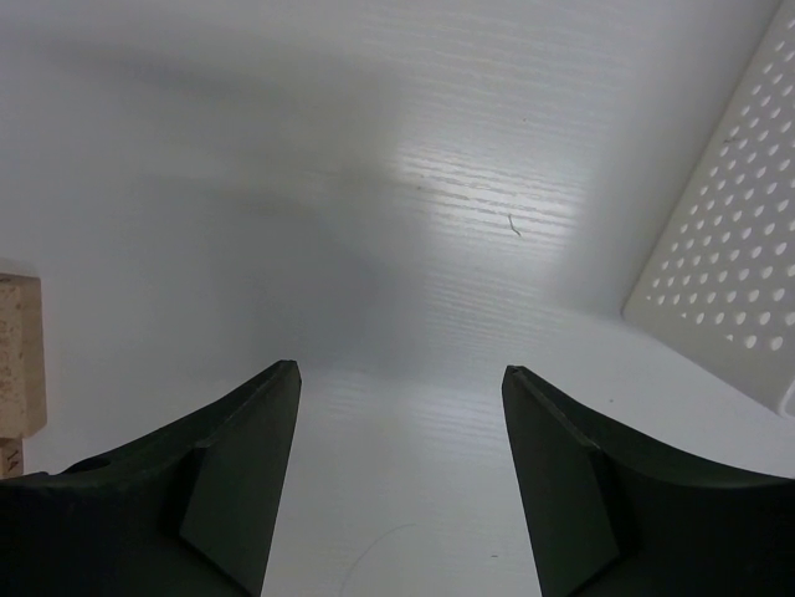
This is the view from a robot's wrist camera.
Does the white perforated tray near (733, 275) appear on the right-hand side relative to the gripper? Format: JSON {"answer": true}
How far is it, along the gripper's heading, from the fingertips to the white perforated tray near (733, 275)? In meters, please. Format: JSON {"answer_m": 0.047}
